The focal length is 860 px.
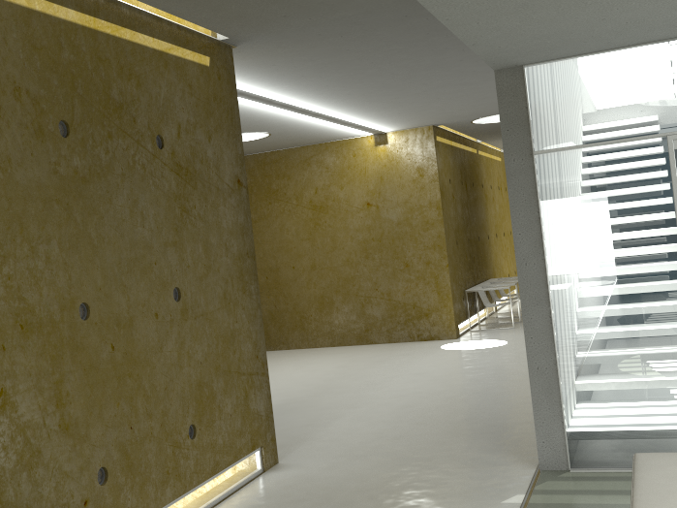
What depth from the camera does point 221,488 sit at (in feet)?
19.4

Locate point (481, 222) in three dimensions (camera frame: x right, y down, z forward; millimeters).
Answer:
(2696, -596, 16363)

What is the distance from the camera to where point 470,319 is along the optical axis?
14.6 metres

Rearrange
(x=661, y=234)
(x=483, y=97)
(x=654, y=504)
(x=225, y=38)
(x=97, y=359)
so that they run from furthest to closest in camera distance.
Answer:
(x=483, y=97), (x=225, y=38), (x=661, y=234), (x=97, y=359), (x=654, y=504)

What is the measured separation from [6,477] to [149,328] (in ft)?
4.77

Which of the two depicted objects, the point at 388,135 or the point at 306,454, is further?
the point at 388,135

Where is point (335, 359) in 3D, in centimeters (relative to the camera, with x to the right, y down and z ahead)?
(-5, 152, 1246)

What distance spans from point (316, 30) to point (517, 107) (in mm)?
1728

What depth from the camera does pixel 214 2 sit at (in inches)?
217

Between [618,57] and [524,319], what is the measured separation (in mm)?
1795

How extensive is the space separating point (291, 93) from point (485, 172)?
895 centimetres

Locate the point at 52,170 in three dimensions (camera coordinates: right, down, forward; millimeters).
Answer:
(-1513, -444, 4472)

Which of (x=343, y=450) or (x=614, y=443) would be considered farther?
(x=343, y=450)

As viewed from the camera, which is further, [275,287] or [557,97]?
[275,287]

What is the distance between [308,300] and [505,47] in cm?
929

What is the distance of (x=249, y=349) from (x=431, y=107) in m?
5.86

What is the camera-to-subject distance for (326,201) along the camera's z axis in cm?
1386

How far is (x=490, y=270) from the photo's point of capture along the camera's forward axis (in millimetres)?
16698

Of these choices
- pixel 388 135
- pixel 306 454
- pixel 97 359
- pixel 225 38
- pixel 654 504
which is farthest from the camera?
pixel 388 135

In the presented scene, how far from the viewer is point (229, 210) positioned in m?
6.38

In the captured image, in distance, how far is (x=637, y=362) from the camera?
562 cm

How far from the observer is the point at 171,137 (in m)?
5.69

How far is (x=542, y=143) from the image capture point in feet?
18.9
